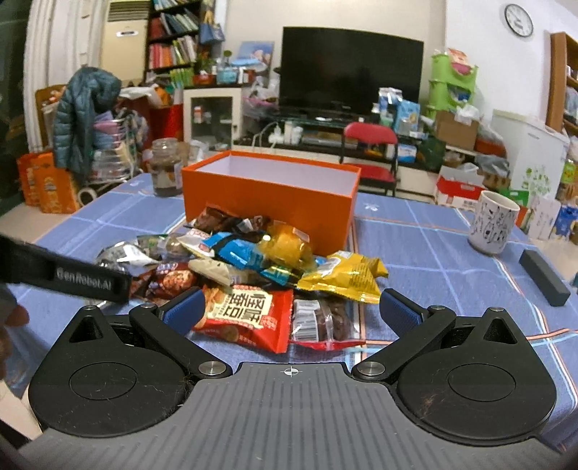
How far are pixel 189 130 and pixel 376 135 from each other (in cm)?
138.2

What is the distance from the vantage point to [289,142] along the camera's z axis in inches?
67.24

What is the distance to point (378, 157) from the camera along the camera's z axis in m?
1.624

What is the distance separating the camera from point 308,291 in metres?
0.307

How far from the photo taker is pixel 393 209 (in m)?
0.609

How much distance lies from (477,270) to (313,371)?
1.560 feet

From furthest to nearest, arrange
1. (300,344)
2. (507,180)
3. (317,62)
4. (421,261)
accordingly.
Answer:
(317,62) > (507,180) > (421,261) > (300,344)

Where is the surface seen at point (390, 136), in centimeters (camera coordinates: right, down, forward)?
(53.4, -50.7, 139.3)

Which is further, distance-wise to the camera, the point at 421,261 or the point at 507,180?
the point at 507,180

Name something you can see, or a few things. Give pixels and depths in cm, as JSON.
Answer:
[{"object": "silver packet", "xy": [123, 253], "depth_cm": 27.8}, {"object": "black strap", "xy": [65, 275], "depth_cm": 9.8}, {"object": "jar", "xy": [166, 166], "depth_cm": 55.5}]

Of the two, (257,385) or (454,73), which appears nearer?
(257,385)

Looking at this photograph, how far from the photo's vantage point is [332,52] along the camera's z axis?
63.83 inches

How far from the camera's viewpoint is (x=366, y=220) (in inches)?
21.48

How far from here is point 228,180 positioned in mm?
405

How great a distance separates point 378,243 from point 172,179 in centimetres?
46.6

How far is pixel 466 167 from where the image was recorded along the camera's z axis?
5.102 ft

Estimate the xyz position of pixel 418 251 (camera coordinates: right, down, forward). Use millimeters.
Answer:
(219, 44, 446)

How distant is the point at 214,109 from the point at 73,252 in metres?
1.750
